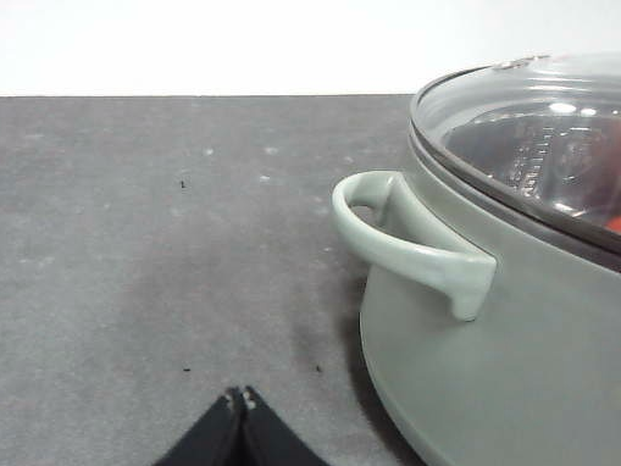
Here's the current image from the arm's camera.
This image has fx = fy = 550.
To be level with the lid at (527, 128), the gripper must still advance 18.7 cm.
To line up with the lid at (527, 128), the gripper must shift right.
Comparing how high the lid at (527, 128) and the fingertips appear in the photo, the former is higher.
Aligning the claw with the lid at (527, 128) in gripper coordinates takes 15.0 cm to the right and 5.1 cm up.
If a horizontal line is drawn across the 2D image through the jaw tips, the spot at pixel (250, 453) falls below it.
